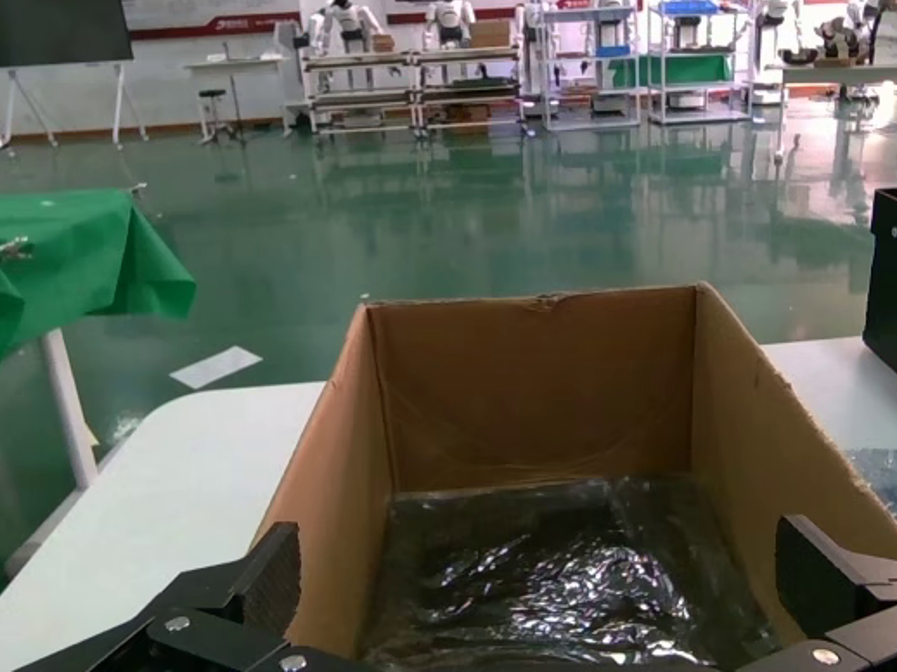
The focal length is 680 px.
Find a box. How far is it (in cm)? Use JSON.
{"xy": [648, 381], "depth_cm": 49.8}
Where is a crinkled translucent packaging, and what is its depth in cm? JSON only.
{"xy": [586, 572], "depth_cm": 43.4}
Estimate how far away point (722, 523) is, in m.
0.445
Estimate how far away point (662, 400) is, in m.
0.504
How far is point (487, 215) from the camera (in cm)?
413.5
